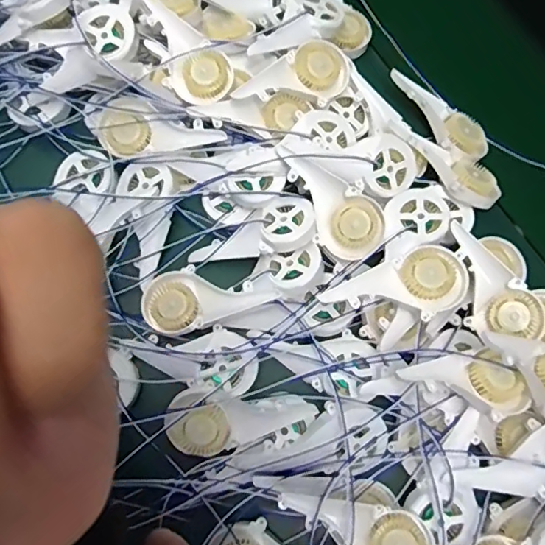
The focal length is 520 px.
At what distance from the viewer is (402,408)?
0.33 metres

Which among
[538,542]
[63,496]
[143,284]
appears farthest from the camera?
[143,284]

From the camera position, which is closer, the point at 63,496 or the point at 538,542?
the point at 63,496

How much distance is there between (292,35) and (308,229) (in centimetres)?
15.6

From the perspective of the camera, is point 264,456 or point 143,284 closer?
point 264,456

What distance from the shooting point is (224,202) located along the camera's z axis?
376 millimetres

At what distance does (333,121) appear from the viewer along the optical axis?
0.37 meters

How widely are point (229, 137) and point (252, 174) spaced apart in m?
0.04

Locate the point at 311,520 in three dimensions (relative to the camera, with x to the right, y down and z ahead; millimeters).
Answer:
(23, 143, 297)

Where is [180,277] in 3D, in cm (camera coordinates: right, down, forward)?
(-6.4, 0.3, 36.2)

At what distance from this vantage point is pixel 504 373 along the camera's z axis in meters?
0.33

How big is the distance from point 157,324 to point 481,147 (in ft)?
0.91

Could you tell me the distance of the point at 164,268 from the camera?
0.36 m

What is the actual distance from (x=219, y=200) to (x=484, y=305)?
199mm

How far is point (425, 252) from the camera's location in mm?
341

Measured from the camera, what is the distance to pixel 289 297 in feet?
1.15

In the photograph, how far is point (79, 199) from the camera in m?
0.37

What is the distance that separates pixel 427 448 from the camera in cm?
32.5

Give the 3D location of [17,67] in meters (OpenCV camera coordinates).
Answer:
(-0.194, -0.156, 0.393)

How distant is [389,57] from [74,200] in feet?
0.90

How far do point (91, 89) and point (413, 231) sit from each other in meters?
0.26

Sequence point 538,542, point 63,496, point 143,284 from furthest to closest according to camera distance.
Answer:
point 143,284 > point 538,542 > point 63,496
